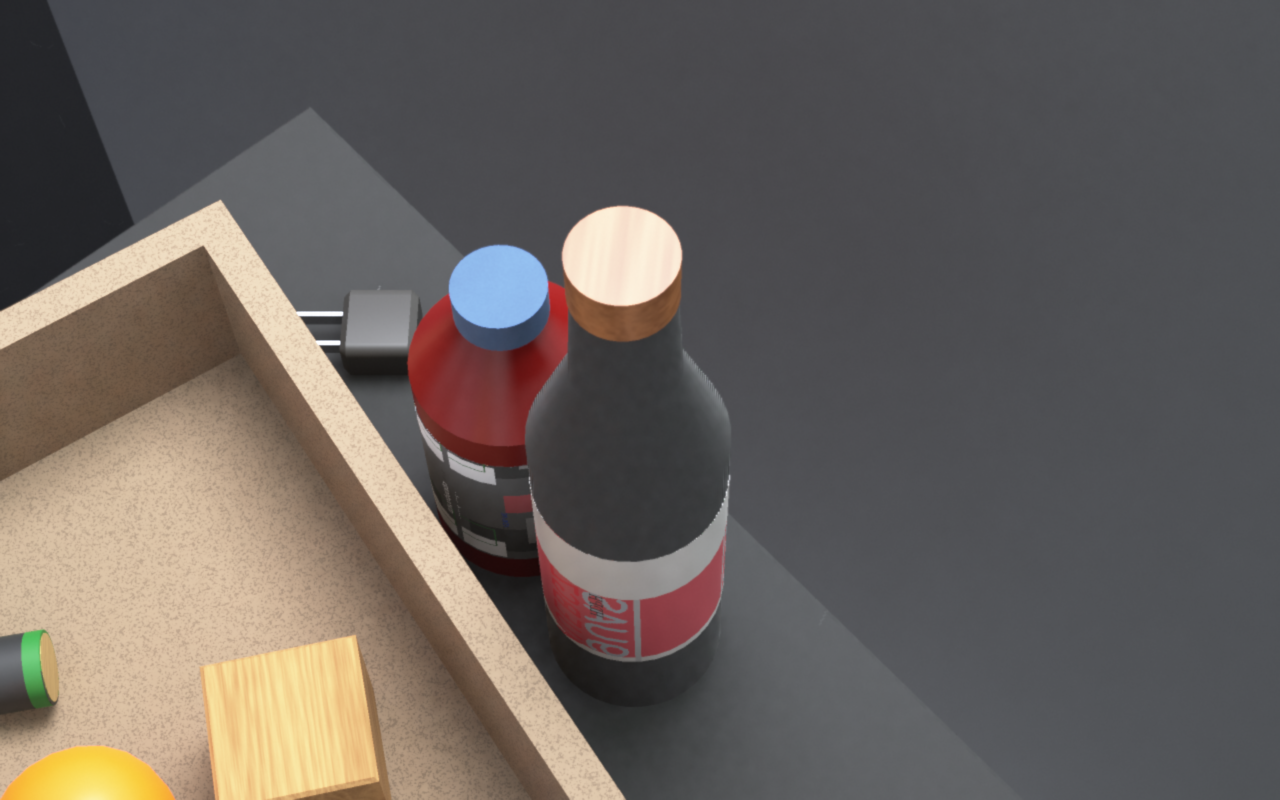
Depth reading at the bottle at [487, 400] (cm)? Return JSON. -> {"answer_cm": 63.9}
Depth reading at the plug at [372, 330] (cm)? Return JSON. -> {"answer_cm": 75.8}
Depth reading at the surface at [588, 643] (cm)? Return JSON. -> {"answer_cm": 66.5}
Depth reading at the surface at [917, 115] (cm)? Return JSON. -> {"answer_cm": 176.7}
